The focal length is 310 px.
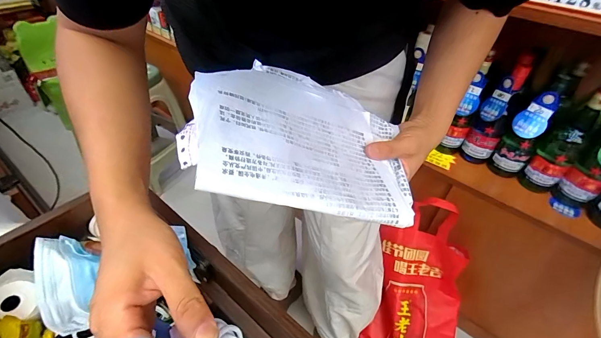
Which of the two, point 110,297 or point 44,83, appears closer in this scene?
point 110,297

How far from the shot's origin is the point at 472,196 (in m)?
0.713

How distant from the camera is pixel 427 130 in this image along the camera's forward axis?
384 millimetres

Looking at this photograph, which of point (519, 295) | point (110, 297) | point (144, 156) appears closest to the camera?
point (110, 297)

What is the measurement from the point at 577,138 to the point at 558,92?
0.100m

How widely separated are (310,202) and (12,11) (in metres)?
2.082

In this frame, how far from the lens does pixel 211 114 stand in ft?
0.780

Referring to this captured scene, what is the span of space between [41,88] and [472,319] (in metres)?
2.052

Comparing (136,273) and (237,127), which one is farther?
(237,127)

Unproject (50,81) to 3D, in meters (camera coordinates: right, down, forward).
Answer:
(-1.193, -0.417, 1.463)

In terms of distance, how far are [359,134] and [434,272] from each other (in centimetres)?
65.0

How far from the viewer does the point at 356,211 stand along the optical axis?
0.275 metres

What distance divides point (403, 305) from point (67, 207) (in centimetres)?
80.0

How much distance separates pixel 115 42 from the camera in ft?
0.977

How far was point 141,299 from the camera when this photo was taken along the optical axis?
7.81 inches

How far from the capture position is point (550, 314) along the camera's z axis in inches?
31.81

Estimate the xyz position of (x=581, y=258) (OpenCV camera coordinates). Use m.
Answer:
(0.557, 0.178, 0.606)

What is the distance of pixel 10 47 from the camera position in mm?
1539

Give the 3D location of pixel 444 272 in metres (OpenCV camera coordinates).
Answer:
(0.388, 0.279, 0.824)

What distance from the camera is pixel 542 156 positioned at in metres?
0.656

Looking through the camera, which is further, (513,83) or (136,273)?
(513,83)

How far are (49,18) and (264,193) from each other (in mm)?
2034

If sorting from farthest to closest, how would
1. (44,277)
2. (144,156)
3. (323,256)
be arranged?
(323,256) → (44,277) → (144,156)
